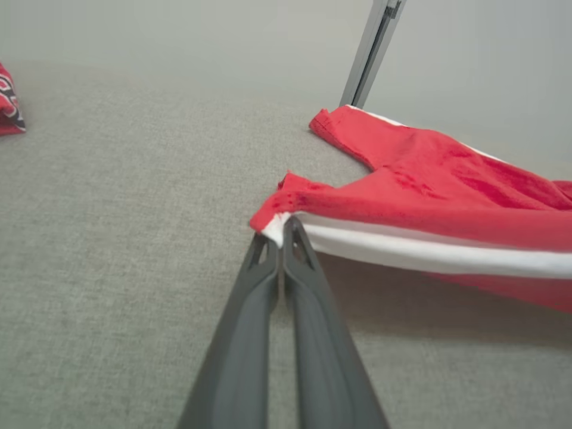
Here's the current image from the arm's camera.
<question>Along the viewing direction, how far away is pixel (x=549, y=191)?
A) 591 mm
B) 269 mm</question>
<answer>B</answer>
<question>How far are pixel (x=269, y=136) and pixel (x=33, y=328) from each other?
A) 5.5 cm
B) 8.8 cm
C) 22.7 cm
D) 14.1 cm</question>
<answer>C</answer>
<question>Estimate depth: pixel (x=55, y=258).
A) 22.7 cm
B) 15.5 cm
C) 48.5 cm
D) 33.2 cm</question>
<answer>B</answer>
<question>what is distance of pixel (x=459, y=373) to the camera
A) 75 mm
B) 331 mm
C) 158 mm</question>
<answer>C</answer>
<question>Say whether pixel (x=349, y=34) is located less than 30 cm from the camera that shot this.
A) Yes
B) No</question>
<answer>B</answer>
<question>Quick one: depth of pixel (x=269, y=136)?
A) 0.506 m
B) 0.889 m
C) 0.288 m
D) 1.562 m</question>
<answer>C</answer>
